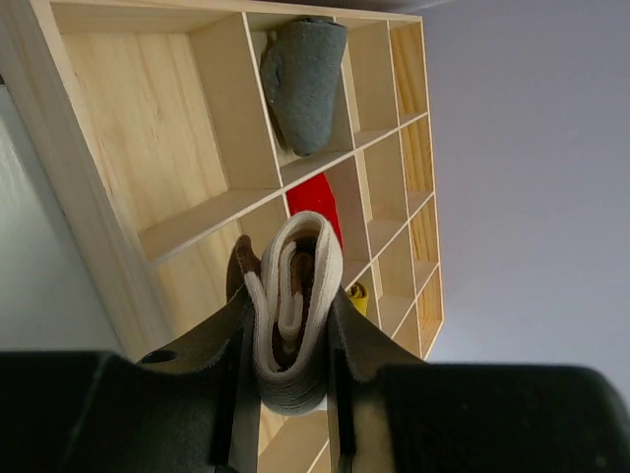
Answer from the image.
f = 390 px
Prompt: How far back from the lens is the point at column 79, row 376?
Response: 3.3cm.

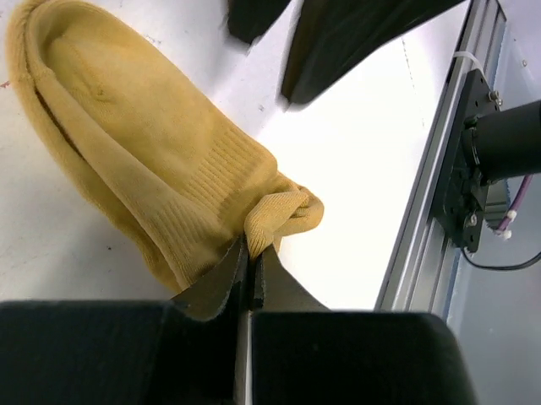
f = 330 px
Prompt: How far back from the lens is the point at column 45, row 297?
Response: 10.9cm.

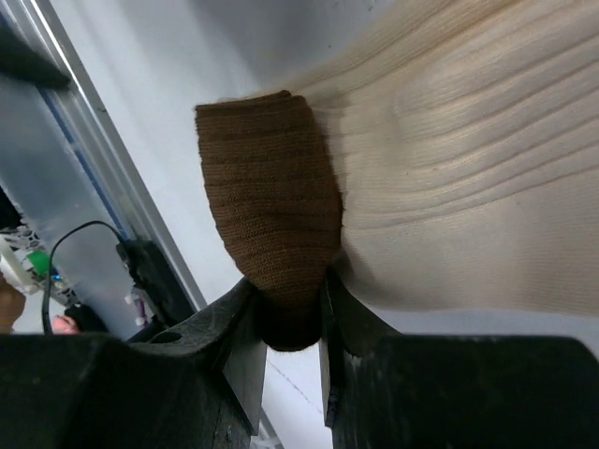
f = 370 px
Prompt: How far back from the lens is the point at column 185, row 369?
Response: 4.7cm.

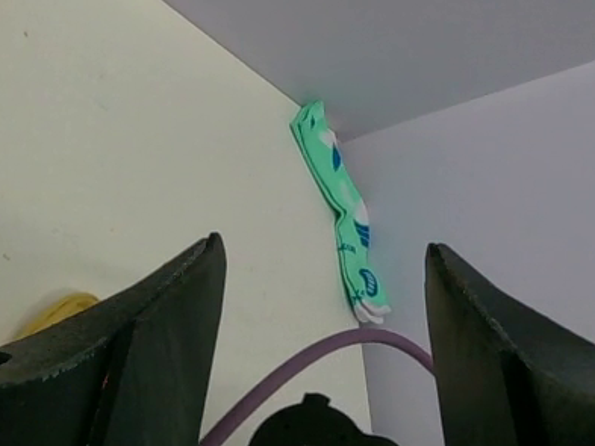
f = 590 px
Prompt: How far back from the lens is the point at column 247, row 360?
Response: 67.8cm.

